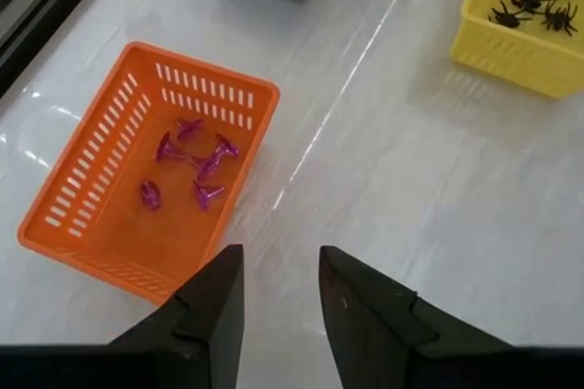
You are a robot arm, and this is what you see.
Operator: the move, not forward, that aims the claw at the yellow basket located at [551, 62]?
[A] left 197 mm and down 48 mm
[B] right 197 mm and down 48 mm
[C] left 197 mm and up 48 mm
[D] right 197 mm and up 48 mm
Robot: [D]
Operator: how far in front of the tool tip is the orange basket located at [142, 249], along the approach
[A] 105 mm
[B] 156 mm
[C] 232 mm
Robot: [B]
Operator: What distance is the black plastic spider located at [558, 17] from the robot's fingertips?
[A] 365 mm
[B] 188 mm
Robot: [A]
Operator: How much approach distance remains between the fingertips and the yellow basket located at [551, 62]?
[A] 188 mm
[B] 397 mm
Robot: [A]
